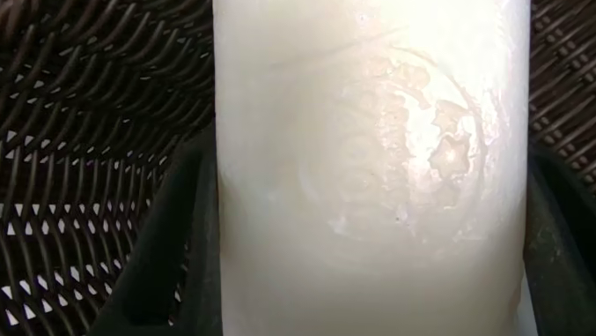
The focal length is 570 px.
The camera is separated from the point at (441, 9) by 10.6 cm.
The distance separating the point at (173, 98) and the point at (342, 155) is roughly 10.5 cm.
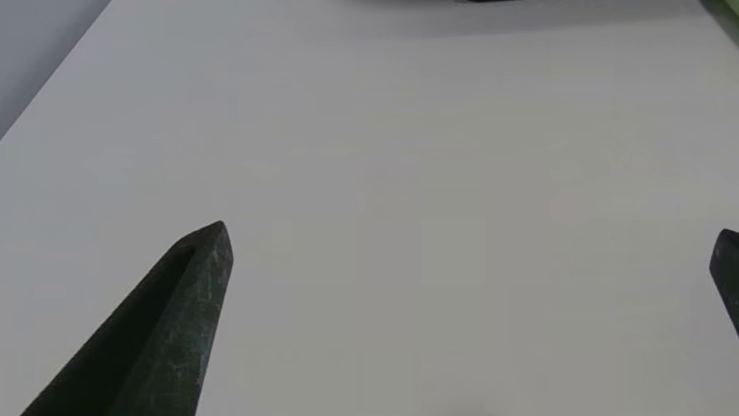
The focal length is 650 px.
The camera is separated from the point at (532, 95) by 34.8 cm.
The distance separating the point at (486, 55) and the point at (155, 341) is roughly 33.2 cm.
